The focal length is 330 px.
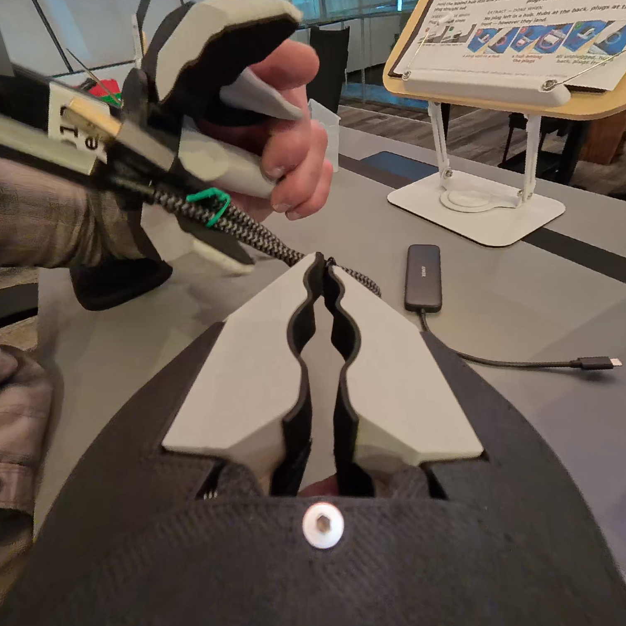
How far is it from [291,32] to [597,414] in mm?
326

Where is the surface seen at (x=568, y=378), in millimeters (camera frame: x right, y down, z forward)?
(220, 55, 284)

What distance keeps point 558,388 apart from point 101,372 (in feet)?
1.453

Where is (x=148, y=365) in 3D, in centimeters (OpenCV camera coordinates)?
(-17.5, 5.4, 36.6)

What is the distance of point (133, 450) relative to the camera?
6.6 centimetres

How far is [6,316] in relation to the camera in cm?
51.5

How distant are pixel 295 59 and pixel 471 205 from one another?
1.427 feet

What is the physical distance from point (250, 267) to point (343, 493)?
0.650 feet

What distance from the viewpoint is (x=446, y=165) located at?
54.5cm

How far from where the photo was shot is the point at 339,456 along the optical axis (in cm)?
26.1

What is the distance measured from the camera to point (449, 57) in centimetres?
41.0

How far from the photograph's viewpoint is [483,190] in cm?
52.6

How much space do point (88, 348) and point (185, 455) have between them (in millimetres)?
408

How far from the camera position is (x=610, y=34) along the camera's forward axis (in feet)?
0.969

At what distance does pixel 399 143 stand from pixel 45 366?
0.771 metres

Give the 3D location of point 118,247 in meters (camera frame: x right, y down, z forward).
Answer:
(-0.235, -0.081, 0.407)

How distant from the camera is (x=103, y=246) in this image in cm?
42.6

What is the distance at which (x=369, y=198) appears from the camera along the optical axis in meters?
0.573
